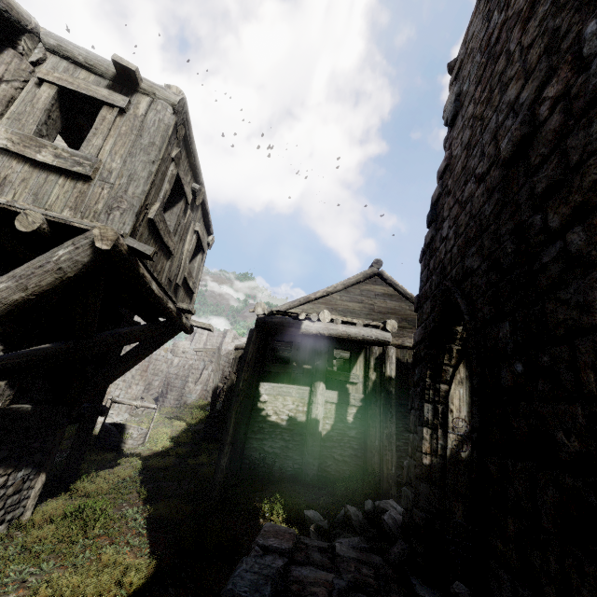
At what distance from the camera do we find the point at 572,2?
2.63 meters

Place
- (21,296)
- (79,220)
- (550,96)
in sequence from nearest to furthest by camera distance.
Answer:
(550,96), (21,296), (79,220)

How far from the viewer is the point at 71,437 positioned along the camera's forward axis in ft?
48.9

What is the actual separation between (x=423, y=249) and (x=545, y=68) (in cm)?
410

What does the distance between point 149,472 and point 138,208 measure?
10.1 m

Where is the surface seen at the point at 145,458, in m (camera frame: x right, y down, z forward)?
(-6.10, 6.36, 11.88)

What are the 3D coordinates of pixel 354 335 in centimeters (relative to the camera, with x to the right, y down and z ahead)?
(187, 122, 988)

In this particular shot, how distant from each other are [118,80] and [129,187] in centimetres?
208

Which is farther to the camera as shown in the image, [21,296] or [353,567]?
[353,567]

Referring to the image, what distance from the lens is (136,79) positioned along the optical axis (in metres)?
4.65

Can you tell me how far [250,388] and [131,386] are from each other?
14.3m

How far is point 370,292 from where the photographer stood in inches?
506

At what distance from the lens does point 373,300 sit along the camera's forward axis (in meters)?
12.8

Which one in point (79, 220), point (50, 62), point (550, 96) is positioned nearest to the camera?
point (550, 96)

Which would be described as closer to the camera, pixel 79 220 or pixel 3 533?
pixel 79 220

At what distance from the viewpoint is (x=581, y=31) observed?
245 cm

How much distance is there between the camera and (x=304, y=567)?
3.94 m

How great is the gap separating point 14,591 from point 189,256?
6.34 m

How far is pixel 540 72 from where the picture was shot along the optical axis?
117 inches

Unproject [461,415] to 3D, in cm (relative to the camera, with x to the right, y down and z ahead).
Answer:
(251, 181, 461)

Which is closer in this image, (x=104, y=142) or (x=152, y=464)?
(x=104, y=142)

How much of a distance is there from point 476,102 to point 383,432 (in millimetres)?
8233

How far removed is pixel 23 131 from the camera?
13.8 ft
